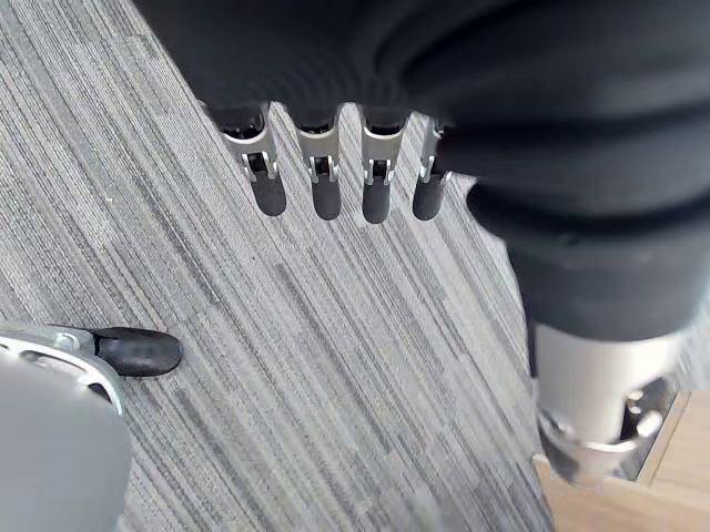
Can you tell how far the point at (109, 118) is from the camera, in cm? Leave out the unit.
52.3
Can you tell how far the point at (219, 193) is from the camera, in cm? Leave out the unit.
58.1
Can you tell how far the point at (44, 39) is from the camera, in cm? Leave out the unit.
49.7
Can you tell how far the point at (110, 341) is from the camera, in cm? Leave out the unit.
45.4
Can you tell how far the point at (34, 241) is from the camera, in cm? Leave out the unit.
46.2
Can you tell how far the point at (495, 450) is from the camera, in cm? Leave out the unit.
80.6
